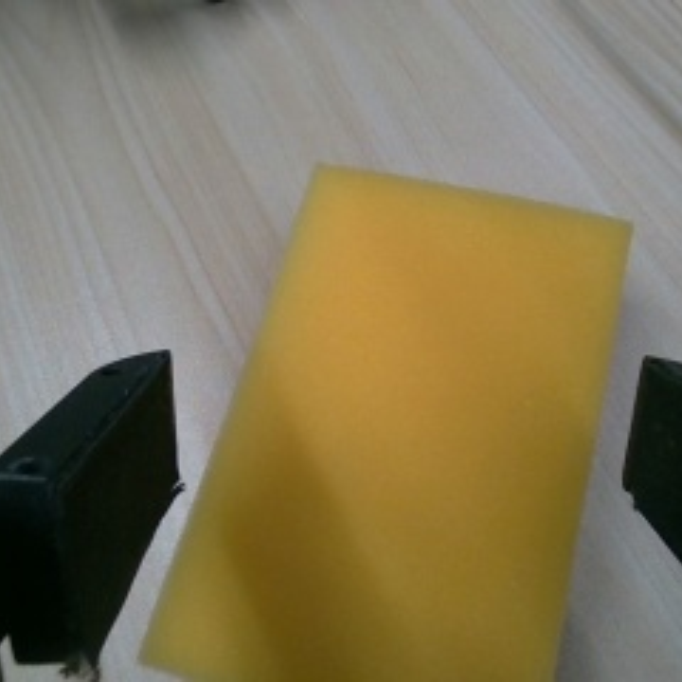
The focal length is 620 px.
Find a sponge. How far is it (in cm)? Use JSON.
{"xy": [421, 439], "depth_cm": 11.9}
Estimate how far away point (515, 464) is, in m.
0.12
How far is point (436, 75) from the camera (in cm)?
18.4
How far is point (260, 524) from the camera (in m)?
0.12
